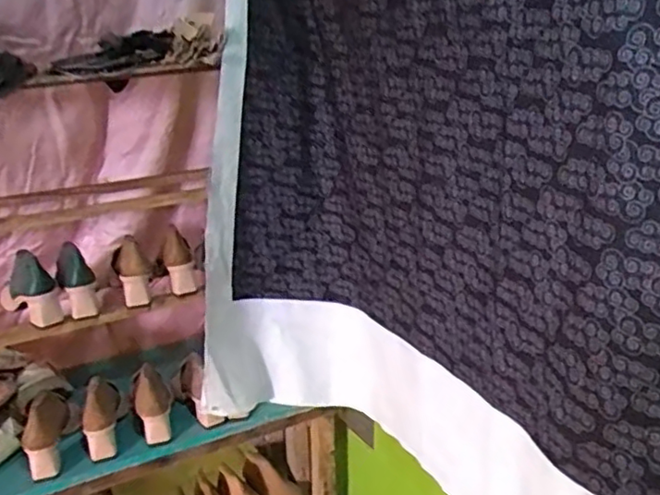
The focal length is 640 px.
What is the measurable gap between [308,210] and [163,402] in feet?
1.513

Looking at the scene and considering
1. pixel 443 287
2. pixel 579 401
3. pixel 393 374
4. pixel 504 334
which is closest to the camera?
pixel 579 401

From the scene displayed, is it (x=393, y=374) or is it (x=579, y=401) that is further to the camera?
(x=393, y=374)

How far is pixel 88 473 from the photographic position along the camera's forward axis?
115.2cm

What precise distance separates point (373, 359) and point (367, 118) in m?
0.507

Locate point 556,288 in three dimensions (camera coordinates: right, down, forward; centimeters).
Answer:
(26.8, 4.9, 76.3)

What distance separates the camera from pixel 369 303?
126.2cm

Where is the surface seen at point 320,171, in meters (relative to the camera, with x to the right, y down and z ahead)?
(-0.019, -0.152, 1.283)

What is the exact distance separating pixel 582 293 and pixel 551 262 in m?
0.069

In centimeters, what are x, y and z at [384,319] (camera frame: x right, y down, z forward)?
(10.2, 13.5, 121.3)

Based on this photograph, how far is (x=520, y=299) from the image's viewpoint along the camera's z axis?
826 millimetres

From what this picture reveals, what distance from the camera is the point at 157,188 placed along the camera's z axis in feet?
4.611

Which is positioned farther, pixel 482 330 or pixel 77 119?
pixel 77 119

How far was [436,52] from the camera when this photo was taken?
923mm

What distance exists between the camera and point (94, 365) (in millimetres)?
1588

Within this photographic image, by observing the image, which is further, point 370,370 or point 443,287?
point 370,370

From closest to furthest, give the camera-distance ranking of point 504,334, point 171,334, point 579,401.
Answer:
point 579,401 → point 504,334 → point 171,334

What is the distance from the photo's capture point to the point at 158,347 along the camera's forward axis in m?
1.611

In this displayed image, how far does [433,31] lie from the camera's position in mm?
920

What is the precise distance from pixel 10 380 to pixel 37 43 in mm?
636

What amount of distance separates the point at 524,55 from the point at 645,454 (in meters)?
0.466

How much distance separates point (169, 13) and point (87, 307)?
615 mm

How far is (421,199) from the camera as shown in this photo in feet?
3.335
